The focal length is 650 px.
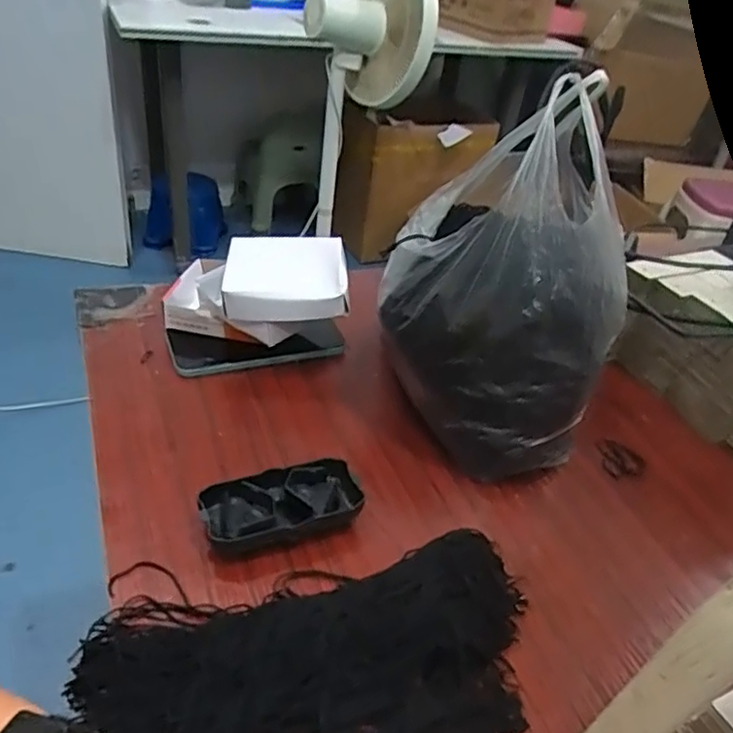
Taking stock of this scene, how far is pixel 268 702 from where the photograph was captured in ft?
1.087

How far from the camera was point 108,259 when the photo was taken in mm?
2126

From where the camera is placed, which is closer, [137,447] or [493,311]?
[493,311]

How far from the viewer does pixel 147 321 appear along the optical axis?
639mm

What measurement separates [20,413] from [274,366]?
3.638 feet

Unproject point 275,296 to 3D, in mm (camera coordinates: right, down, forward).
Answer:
(-76, -58, 545)

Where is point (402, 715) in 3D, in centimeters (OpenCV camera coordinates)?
(2.0, 18.8, 34.9)

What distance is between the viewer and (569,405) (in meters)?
0.495

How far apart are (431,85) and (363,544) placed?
231.4 cm

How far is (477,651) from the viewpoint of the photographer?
382 mm

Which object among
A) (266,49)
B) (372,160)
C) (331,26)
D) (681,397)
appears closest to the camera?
(681,397)

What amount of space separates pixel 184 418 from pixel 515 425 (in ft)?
0.877

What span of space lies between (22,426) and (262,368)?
3.539 feet

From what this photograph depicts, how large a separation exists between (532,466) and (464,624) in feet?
0.545

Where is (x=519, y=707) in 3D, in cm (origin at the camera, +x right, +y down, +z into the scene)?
(8.7, 19.3, 36.8)

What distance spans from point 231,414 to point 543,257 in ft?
0.941

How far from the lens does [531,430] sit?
496 millimetres

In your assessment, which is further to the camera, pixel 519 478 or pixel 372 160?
pixel 372 160

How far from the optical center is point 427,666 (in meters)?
0.366

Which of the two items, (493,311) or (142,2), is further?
(142,2)

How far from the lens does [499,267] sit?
1.495 feet

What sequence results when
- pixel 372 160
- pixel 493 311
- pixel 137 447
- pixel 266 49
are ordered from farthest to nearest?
1. pixel 372 160
2. pixel 266 49
3. pixel 137 447
4. pixel 493 311

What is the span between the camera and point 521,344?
18.38 inches
